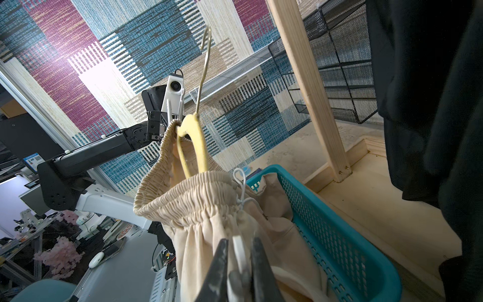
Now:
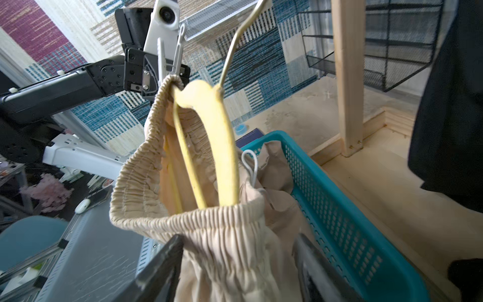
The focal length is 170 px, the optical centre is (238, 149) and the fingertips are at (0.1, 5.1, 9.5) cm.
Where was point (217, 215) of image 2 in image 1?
[195, 178]
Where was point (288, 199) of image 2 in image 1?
[286, 223]
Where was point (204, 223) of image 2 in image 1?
[188, 185]
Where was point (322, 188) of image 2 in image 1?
[312, 206]
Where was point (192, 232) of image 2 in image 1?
[183, 194]
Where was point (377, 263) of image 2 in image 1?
[363, 264]
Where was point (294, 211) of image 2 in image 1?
[291, 232]
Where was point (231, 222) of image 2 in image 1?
[203, 180]
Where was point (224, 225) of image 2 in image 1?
[199, 183]
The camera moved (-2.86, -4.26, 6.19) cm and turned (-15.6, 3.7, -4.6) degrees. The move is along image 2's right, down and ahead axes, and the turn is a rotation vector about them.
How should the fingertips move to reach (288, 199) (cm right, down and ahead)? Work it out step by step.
In image 1: (286, 223)
Lens distortion: small, but non-square pixels can throw off triangulation
Depth by eye ≈ 33.6 cm
Right of the camera ≈ 9.9 cm
Down from the camera ≈ 9.2 cm
From the fingertips = (right, down, depth) - fingertips = (9.9, 9.2, 33.6) - (0.1, 5.1, 9.5) = (9.8, 4.1, 24.1) cm
Would closing now pinch that exact spot? no
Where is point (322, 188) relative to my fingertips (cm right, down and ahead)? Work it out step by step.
In image 1: (312, 206)
Lens distortion: small
Without the rotation = (312, 206) rotated by (15.6, -3.7, 4.6) degrees = (293, 162)
Parallax in x = 293 - 322 = -29 px
Pixels from centre = 293 - 238 = 55 px
Depth = (focal length · move right - pixels from centre · move ahead) / parallax = (170 · (-2.86) - 55 · 6.19) / (-29) = (-486.2 - 340.45) / (-29) = -826.65 / (-29) = 28.5 cm
Right of the camera ≈ 14.1 cm
Down from the camera ≈ 6.0 cm
From the fingertips = (right, down, depth) - fingertips = (14.1, 6.0, 28.5) - (0.1, 5.1, 9.5) = (14.0, 0.9, 19.0) cm
Would closing now pinch that exact spot? no
